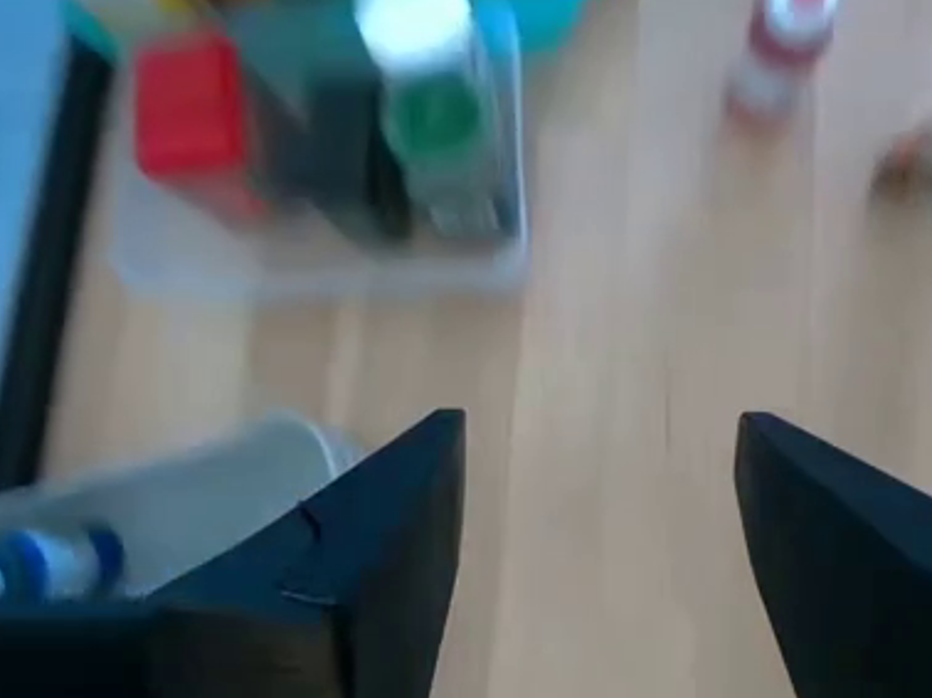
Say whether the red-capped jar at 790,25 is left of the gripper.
no
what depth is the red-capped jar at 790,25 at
32.2 centimetres
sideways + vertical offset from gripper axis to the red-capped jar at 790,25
right by 9.6 centimetres and up by 5.2 centimetres
